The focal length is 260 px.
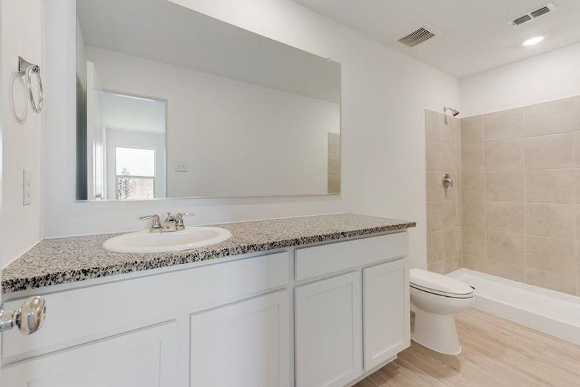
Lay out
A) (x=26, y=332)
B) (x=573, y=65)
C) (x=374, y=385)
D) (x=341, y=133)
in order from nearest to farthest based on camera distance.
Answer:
(x=26, y=332) → (x=374, y=385) → (x=341, y=133) → (x=573, y=65)

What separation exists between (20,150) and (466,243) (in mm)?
3640

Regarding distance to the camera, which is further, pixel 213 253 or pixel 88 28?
pixel 88 28

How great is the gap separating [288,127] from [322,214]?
25.8 inches

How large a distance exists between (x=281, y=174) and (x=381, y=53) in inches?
56.9

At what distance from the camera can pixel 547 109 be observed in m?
2.43

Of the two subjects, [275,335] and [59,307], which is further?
[275,335]

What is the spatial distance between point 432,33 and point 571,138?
59.4 inches

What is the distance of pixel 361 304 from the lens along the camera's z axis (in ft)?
4.60

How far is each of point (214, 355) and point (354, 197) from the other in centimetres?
147

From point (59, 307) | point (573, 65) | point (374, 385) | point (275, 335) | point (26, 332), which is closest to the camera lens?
point (26, 332)

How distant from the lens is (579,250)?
7.52 ft

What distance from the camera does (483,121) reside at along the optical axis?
2.83 m

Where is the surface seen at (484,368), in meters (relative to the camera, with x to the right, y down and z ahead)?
(1.22, 1.10, 1.71)

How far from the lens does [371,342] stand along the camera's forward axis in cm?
145

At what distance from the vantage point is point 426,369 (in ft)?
5.60

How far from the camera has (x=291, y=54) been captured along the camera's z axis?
1.74 meters

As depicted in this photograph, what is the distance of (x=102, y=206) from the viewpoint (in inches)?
46.7

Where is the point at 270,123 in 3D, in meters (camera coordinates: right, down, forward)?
(-0.13, -0.45, 1.67)

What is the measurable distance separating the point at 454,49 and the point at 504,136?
1034 mm

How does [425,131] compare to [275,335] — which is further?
[425,131]

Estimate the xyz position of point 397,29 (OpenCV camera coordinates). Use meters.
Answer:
(0.83, -1.27, 2.04)

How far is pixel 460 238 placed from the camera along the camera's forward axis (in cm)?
302
